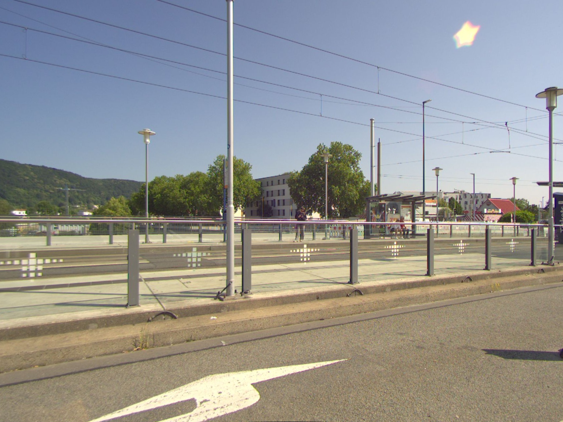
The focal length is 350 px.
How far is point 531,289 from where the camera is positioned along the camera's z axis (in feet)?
22.6

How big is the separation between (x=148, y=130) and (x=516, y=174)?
27.0 m

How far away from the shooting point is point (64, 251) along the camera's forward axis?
10901 mm

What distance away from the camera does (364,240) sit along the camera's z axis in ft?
55.0

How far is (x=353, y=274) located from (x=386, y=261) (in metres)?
2.63

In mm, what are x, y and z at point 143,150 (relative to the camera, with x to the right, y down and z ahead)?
(-5606, -2349, 14237)

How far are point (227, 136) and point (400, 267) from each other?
188 inches

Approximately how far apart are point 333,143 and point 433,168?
5758 centimetres

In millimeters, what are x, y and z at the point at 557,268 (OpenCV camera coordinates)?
(7049, 1418, 8629)

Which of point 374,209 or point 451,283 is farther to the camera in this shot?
point 374,209

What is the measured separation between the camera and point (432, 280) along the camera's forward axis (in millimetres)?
6577

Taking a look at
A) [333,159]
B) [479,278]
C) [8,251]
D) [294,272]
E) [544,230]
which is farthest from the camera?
[333,159]

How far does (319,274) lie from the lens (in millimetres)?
6608

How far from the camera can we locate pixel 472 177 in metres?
53.3

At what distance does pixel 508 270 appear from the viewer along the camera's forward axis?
7841mm

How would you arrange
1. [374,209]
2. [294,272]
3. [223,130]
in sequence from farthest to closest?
1. [374,209]
2. [294,272]
3. [223,130]

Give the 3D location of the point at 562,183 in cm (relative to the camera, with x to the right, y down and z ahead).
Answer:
(994, -92, 1200)

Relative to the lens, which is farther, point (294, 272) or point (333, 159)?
point (333, 159)

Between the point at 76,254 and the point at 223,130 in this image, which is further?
the point at 76,254

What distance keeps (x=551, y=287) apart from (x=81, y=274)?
981 cm

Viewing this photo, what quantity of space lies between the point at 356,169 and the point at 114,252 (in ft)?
229

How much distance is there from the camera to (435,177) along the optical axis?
2291 cm

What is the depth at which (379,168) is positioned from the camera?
136 ft
